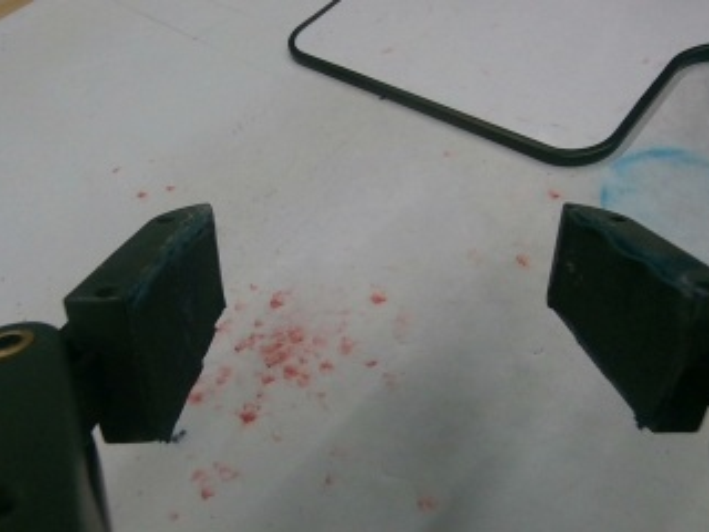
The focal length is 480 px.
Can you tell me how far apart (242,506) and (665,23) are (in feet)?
0.761

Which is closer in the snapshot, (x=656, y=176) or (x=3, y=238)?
(x=656, y=176)

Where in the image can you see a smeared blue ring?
[681,205]

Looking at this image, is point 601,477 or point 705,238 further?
point 705,238

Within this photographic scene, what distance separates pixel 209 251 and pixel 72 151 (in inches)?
6.23

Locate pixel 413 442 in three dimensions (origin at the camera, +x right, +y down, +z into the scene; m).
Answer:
(0.015, 0.045, 0.123)

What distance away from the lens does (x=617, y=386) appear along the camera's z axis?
8.7cm

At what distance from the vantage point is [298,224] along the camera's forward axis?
17.0 centimetres

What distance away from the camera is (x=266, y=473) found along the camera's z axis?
4.92 inches

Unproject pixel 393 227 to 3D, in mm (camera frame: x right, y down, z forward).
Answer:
(13, -13, 163)

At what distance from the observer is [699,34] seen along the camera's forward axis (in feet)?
0.605

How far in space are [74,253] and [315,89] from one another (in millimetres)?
119

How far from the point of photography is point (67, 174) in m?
0.210

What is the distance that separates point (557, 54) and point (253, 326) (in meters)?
0.160

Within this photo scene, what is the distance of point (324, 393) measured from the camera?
0.134 meters

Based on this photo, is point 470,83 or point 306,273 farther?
point 470,83

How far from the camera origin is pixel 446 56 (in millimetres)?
205

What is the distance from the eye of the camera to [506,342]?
133 mm
